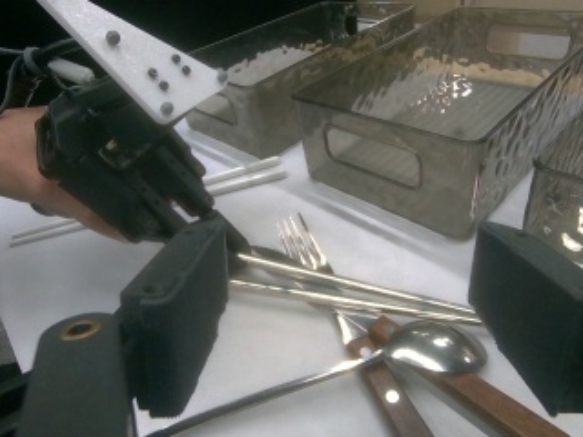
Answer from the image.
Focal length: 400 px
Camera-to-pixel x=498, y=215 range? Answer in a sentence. It's about 27.1 cm away.
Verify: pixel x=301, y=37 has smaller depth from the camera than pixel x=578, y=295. No
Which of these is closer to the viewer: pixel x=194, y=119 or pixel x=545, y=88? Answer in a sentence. The closer one is pixel x=545, y=88.
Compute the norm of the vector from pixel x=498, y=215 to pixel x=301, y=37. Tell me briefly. About 39.1 cm.
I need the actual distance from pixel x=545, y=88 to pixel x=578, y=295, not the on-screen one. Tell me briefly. Somewhere around 24.3 cm.
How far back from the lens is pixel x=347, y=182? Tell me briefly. Roughly 31.3 cm.
